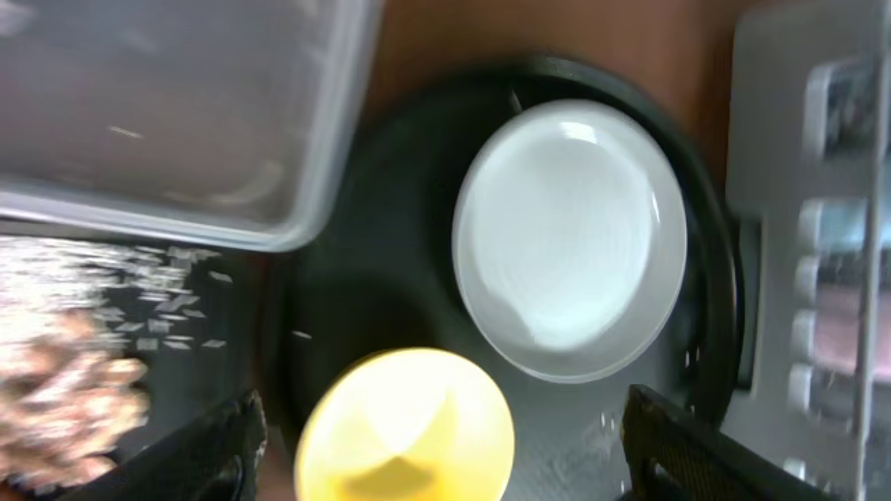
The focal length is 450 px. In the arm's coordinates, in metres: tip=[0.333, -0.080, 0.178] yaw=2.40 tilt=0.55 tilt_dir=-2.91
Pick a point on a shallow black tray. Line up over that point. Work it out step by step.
Shallow black tray: at (372, 299)
Spot straight below the gripper: (339, 303)
Error right in the picture ≈ 0.021 m
Error up in the picture ≈ 0.001 m
Picture right, in the arm's axes = (cos(yaw), sin(yaw)) = (cos(2.40), sin(2.40)) = (-0.737, 0.675)
Picture up, in the arm's axes = (-sin(yaw), cos(yaw)) = (-0.675, -0.737)
Move = error right × picture right + error up × picture up = 0.021 × (-0.737, 0.675) + 0.001 × (-0.675, -0.737) = (-0.016, 0.013) m
New position = tip + move = (0.333, -0.080) + (-0.016, 0.013) = (0.317, -0.067) m
Length of the move = √((-0.016)² + 0.013²) = 0.021 m
Lined up to begin with (within 0.02 m)? 0.021 ≥ 0.02, so no
